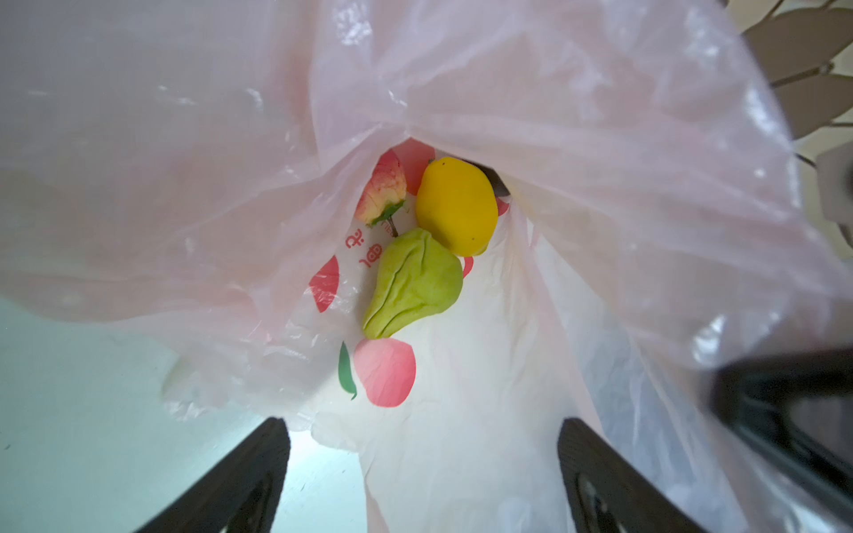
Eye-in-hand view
Question: How far is the fingertip position from the lumpy green fruit at (419,278) (m)? Just the number.
Answer: 0.133

Question: Up-down offset from the TCP line to the yellow lemon, per the wrist camera (m)?
Answer: up by 0.020

Question: Tell me how much farther the gripper must advance to line up with the yellow lemon. Use m. Just the number.
Answer: 0.180

Question: what sideways move puts the gripper in line with the yellow lemon (m)?
Answer: right by 0.027

